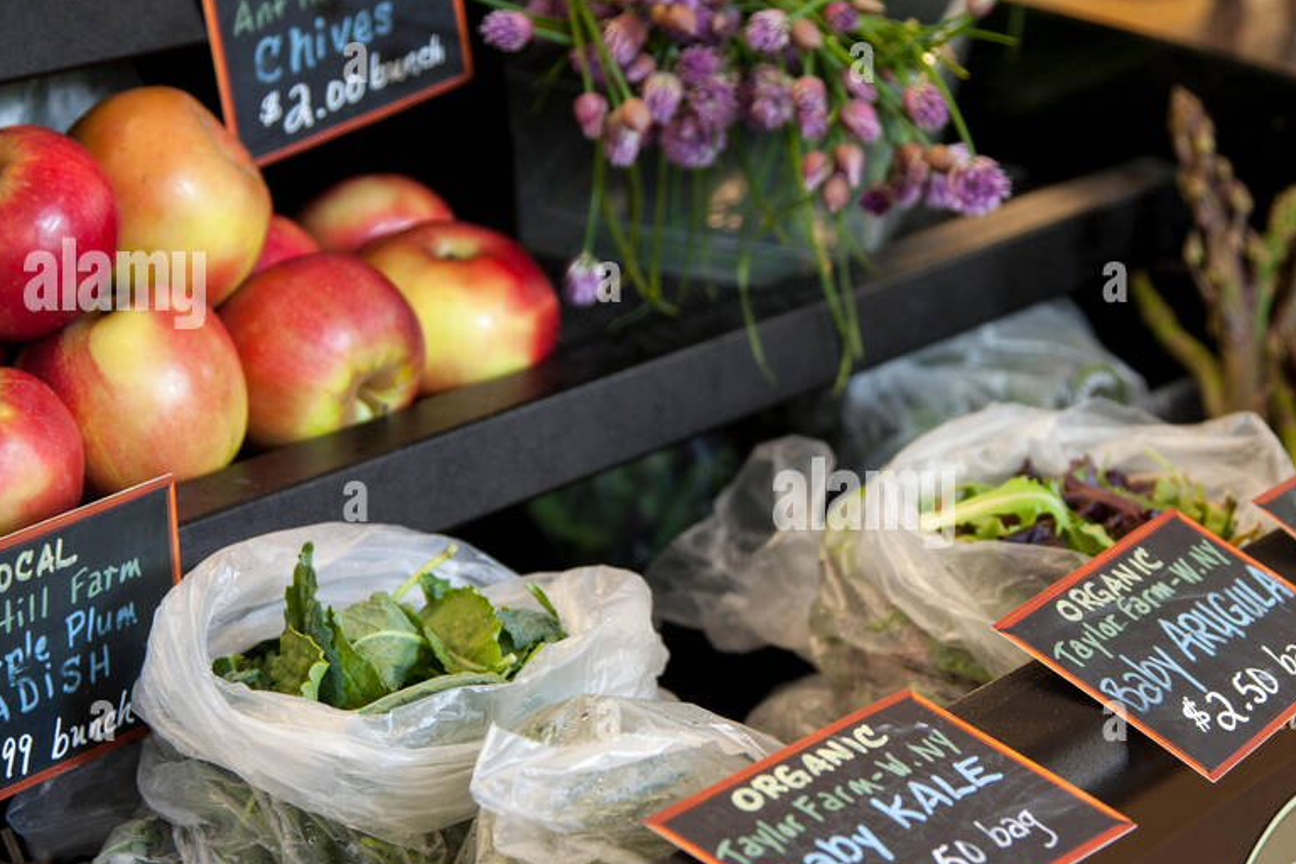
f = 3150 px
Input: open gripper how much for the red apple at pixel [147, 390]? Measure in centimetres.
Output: Around 8 centimetres
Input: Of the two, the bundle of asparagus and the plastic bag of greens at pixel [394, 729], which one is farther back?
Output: The bundle of asparagus
